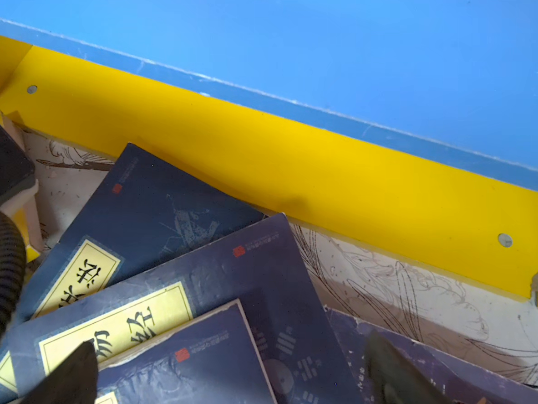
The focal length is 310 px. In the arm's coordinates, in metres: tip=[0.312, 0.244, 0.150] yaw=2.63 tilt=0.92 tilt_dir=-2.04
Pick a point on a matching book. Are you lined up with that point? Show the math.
Matching book: pixel (186, 403)
Going straight down, the gripper lands at: (241, 353)
Error right in the picture ≈ -0.030 m
Error up in the picture ≈ -0.022 m
Picture right, in the arm's axes = (cos(yaw), sin(yaw)) = (cos(2.63), sin(2.63)) = (-0.872, 0.490)
Picture up, in the arm's axes = (-sin(yaw), cos(yaw)) = (-0.490, -0.872)
Move = error right * picture right + error up * picture up = -0.030 * (-0.872, 0.490) + (-0.022) * (-0.490, -0.872) = (0.037, 0.004) m
Goal = tip + move = (0.312, 0.244) + (0.037, 0.004) = (0.349, 0.248) m
Distance to move = sqrt(0.037^2 + 0.004^2) = 0.037 m
Lined up (within 0.02 m)? 0.037 >= 0.02, so no
